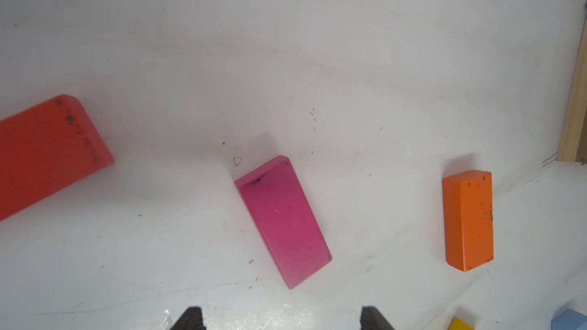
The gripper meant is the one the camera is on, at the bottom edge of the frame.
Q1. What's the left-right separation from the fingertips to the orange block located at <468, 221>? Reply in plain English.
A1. Roughly 124mm right for the orange block located at <468, 221>.

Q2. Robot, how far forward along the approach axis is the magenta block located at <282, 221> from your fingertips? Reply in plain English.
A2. It's 49mm.

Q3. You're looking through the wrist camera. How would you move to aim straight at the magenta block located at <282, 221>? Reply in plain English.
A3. Move the gripper 0mm left and 4mm up.

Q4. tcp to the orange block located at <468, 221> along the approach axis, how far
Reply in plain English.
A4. Still 86mm.

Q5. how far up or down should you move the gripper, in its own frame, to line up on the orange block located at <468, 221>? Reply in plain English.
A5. In the gripper's frame, the vertical correction needed to align with the orange block located at <468, 221> is 23mm down.

